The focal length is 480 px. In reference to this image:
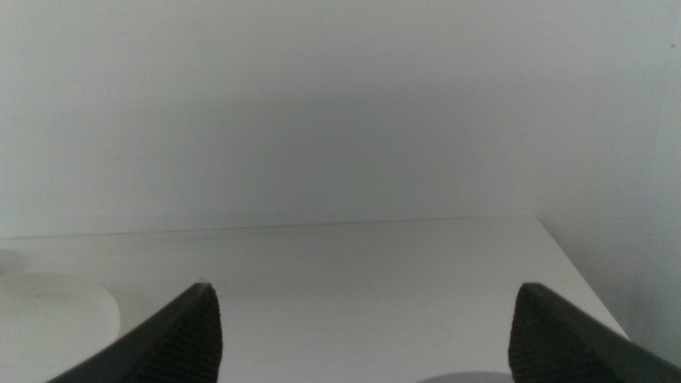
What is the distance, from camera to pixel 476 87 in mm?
594

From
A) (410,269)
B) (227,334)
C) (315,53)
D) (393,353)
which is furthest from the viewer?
(315,53)

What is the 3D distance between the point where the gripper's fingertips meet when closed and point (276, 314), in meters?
0.377

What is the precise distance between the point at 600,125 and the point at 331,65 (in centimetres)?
34.5

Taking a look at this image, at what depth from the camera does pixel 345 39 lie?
57.8 centimetres

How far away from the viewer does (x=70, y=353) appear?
0.435 metres

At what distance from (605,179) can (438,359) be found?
383 millimetres

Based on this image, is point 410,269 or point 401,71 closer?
point 410,269

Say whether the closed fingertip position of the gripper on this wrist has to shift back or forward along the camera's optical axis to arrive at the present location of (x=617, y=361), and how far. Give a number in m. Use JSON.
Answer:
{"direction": "back", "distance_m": 0.038}

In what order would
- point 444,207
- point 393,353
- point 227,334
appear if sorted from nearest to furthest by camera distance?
point 393,353
point 227,334
point 444,207

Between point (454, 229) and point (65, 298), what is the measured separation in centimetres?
47.0

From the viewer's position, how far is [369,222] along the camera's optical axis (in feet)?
2.181

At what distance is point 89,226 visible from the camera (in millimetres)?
680

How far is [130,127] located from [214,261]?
0.208 meters

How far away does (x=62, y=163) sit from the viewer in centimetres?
64.7

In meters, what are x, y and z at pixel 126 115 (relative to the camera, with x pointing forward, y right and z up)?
(0.619, -0.266, 0.101)

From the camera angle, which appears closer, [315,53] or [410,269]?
[410,269]

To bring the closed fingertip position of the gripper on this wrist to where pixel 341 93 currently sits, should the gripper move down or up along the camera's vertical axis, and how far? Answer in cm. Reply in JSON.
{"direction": "up", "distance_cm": 15.8}

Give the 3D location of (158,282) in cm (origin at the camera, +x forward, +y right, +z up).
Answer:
(55.2, -20.1, -10.1)

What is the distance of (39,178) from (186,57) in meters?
0.271

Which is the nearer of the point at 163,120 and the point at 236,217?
the point at 163,120

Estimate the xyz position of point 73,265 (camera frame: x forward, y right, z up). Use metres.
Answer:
(0.604, -0.324, -0.089)

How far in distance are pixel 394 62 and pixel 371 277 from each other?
260mm

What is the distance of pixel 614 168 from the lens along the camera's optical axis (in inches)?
24.59

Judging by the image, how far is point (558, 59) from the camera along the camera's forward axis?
57.9 centimetres

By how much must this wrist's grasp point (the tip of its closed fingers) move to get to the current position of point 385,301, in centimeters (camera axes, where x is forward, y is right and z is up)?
(37.1, 4.6, -7.8)

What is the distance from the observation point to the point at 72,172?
2.137ft
